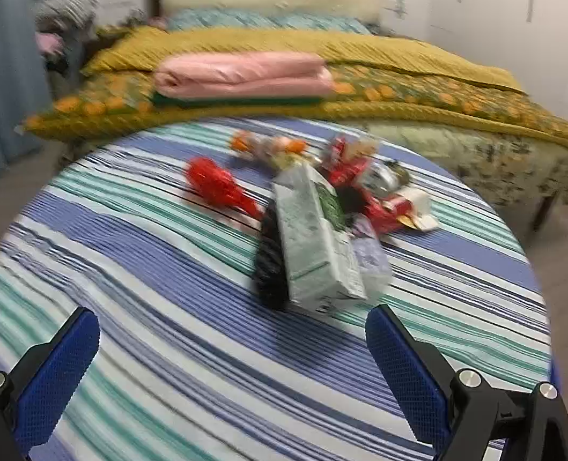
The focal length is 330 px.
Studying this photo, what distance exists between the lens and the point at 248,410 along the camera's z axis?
8.07 inches

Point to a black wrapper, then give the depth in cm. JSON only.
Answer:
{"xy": [269, 265], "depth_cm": 26.6}

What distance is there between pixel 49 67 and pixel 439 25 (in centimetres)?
310.3

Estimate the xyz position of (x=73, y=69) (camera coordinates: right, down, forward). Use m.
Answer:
(-1.385, -1.100, 1.691)

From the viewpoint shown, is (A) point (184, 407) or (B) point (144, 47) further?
(B) point (144, 47)

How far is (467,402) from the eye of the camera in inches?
2.51

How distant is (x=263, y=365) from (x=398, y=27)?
10.054 feet

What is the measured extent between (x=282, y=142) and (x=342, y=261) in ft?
0.760

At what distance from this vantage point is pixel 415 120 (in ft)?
2.362

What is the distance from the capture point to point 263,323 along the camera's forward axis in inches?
10.46

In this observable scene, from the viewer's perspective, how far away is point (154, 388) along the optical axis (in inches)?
8.11

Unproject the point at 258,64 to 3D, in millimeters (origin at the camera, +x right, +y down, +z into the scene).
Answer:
(-39, -312, 562)

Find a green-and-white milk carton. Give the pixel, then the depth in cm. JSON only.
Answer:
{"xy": [311, 246], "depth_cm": 23.7}

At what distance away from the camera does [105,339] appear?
0.230 m

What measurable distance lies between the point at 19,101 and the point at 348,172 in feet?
5.745

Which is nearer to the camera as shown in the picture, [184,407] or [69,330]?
[69,330]

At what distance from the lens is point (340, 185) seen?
0.328m

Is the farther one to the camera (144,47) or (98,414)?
(144,47)

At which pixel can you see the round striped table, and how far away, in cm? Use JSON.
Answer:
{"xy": [179, 425], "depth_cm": 18.8}

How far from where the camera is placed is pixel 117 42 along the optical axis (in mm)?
1752
